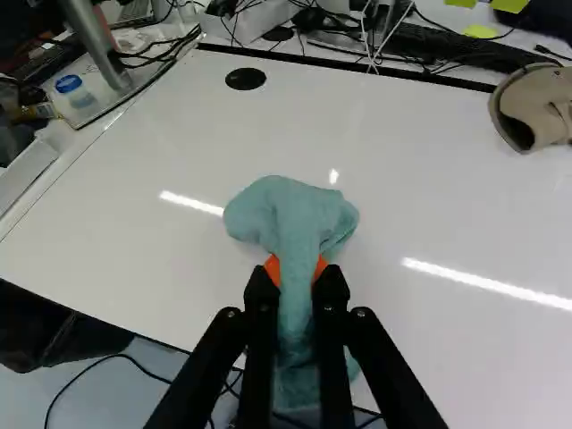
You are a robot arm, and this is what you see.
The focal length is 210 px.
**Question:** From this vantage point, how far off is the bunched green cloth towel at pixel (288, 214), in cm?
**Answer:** 15.1 cm

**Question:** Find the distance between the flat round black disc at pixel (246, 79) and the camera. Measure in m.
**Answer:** 0.466 m

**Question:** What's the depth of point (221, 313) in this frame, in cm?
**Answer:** 12.3 cm

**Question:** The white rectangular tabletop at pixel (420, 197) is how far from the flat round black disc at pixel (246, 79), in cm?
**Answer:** 43.2 cm

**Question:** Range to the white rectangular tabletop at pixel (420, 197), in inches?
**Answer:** 12.4 in

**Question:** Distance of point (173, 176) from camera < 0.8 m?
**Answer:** Yep

